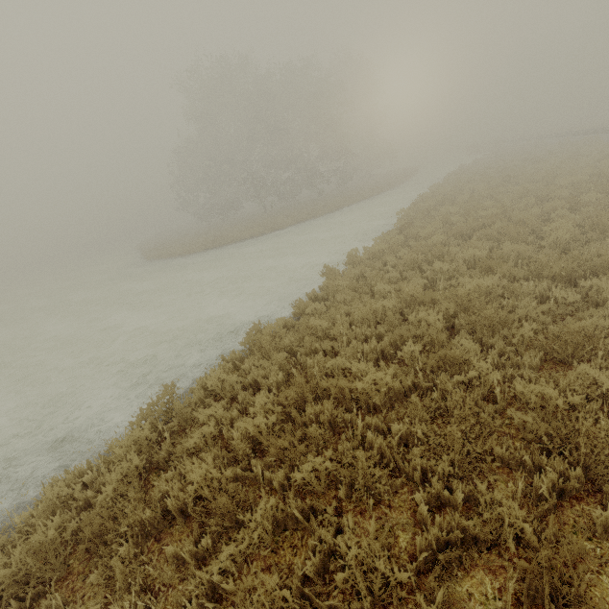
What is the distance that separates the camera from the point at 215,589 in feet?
9.72

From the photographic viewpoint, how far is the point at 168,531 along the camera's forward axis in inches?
146

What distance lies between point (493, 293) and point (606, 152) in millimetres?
19744

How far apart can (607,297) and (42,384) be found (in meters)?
14.1

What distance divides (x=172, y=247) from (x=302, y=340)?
2497cm

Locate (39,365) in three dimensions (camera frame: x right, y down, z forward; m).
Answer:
(-9.47, 2.17, 10.96)

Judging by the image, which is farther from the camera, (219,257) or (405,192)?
(405,192)

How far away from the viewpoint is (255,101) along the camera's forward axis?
30.4 meters

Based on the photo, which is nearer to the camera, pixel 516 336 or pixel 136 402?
pixel 516 336

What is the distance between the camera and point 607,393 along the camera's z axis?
3.77m

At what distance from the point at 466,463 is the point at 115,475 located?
163 inches

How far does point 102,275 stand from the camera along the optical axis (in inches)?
1107

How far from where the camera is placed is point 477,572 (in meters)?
2.66

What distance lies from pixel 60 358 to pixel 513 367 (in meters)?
13.7

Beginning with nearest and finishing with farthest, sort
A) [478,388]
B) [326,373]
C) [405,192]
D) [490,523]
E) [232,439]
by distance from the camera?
[490,523] → [478,388] → [232,439] → [326,373] → [405,192]

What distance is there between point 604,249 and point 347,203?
24.0 m

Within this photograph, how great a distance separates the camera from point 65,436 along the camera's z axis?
21.1 ft

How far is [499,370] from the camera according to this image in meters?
4.76

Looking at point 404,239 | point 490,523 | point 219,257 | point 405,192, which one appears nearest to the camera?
point 490,523

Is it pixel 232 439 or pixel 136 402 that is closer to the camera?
pixel 232 439

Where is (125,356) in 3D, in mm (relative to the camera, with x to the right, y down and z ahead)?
(-5743, 1672, 9834)
